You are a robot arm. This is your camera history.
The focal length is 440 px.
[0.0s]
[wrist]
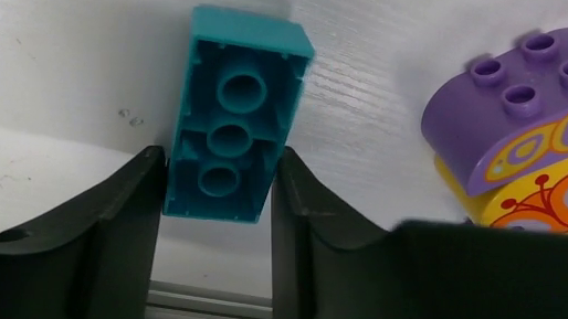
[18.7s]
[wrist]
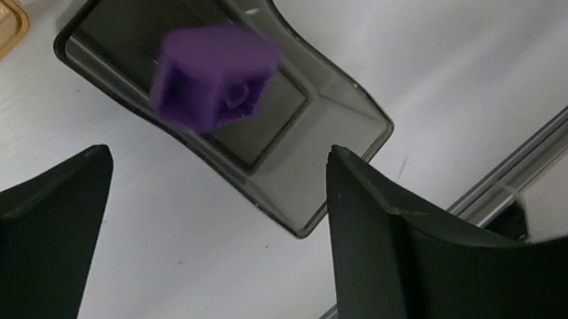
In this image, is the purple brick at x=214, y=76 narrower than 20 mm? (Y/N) N
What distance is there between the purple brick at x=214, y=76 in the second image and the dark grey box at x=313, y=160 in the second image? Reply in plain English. Around 135 mm, point to point.
